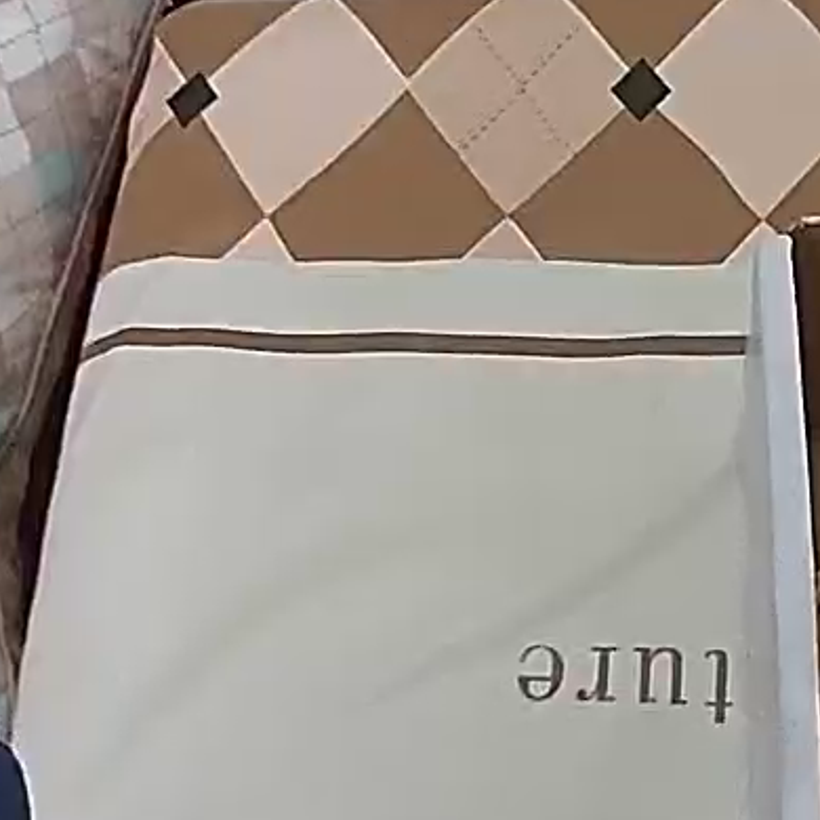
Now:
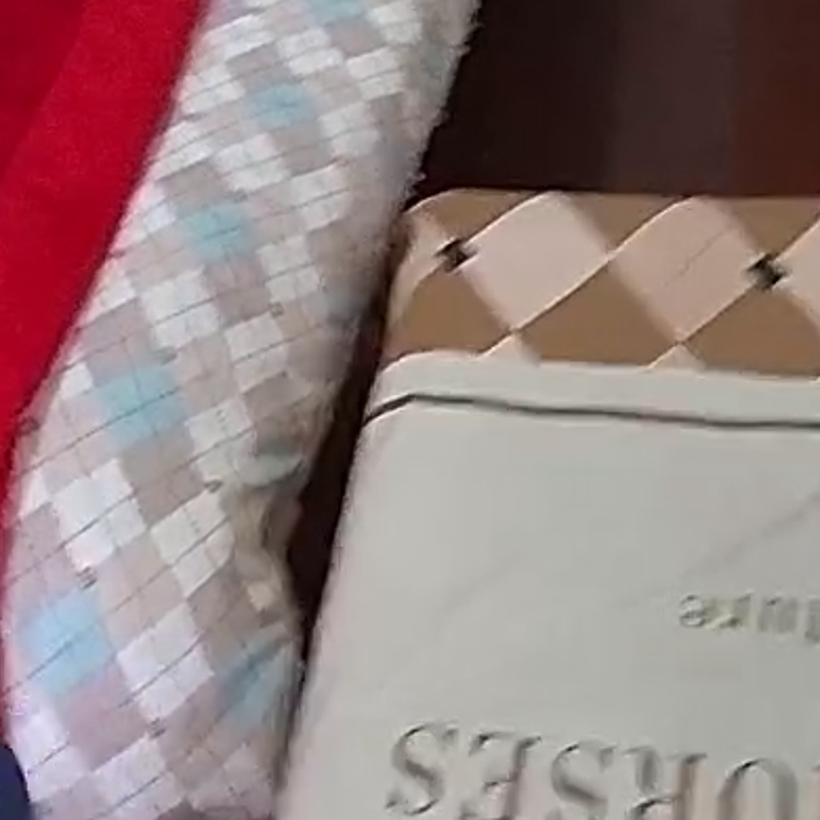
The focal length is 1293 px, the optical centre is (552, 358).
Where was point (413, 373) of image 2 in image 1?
[127, 294]
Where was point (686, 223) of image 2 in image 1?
[519, 24]
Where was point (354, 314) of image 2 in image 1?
[84, 188]
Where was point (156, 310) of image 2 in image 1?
out of view
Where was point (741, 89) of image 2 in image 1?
out of view
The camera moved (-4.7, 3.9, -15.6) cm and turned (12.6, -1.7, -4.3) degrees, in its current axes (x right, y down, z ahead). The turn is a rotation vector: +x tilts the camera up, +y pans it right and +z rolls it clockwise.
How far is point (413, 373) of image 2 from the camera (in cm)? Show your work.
In image 1: (127, 294)
Lens distortion: too large to triangulate
Depth ≈ 46.4 cm
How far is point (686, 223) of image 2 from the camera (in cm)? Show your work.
In image 1: (519, 24)
Lens distortion: small
Corrected for the turn = (519, 24) rotated by (-12.6, 1.7, 4.3) degrees = (572, 315)
Shift in x = 572 - 686 = -114 px
Pixels from centre = 572 - 552 = 20 px
Depth = (focal length · move right - pixels from centre · move ahead) / shift = (1293 · (-4.7) - 20 · (-15.6)) / (-114) = (-6077.1 - (-312)) / (-114) = -5765.1 / (-114) = 50.6 cm
